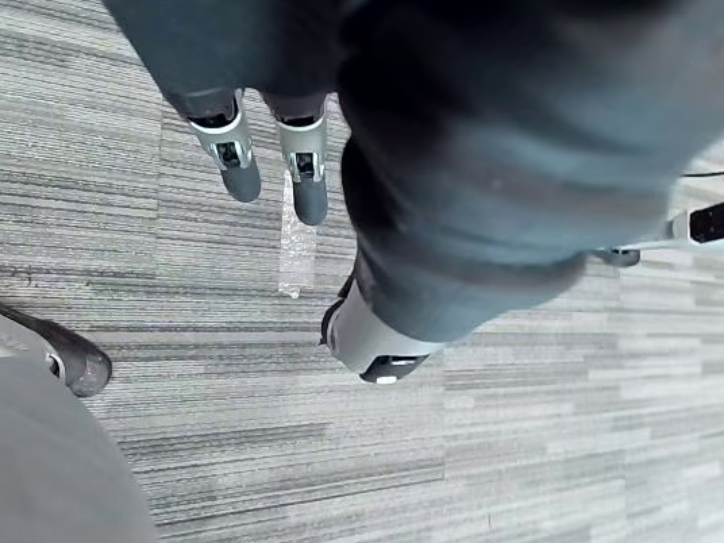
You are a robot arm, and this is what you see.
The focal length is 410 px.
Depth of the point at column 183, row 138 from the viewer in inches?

21.1

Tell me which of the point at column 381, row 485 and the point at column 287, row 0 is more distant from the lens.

point at column 381, row 485

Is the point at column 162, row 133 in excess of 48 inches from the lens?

Nope.

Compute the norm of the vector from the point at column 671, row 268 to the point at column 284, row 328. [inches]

38.9

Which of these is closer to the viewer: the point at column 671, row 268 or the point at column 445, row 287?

point at column 445, row 287

